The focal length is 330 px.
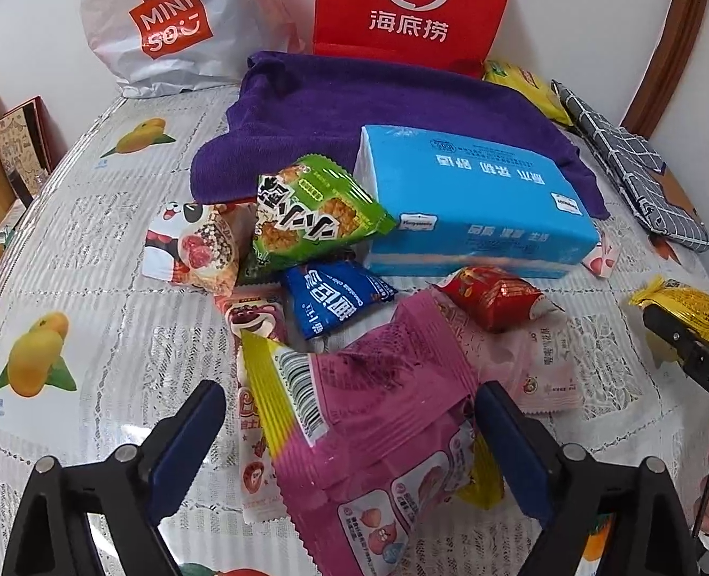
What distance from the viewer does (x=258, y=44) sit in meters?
0.293

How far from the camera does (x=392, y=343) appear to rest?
132mm

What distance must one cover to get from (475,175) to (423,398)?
0.435 feet

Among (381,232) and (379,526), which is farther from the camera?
(381,232)

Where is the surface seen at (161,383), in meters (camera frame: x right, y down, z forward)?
(-0.097, 0.048, 0.140)

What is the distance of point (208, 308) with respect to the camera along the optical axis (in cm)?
17.0

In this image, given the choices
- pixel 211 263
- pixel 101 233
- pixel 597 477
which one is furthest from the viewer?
pixel 101 233

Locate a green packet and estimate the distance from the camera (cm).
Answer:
[313, 213], 14.7 cm

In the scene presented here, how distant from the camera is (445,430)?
0.087 m

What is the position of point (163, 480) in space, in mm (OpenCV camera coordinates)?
(-46, 46, 59)

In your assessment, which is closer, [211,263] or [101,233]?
[211,263]

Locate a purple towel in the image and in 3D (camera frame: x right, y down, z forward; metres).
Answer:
(357, 103), at (0.003, -0.197, 0.313)

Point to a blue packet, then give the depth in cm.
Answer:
(327, 298), 16.2 cm

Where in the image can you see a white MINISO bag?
(170, 14)

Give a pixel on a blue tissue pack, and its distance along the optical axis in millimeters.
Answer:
(468, 205), 158 millimeters

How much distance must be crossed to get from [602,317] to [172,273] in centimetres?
28.7

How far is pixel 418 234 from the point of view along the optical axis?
161mm

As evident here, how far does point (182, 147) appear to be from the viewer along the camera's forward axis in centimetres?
25.0

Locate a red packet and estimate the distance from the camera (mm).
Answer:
[495, 297], 158 mm

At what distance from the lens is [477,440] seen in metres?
0.097

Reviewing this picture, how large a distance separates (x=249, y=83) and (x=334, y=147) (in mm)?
142

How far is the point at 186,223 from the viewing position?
13.6cm

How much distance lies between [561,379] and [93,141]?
47.6 cm
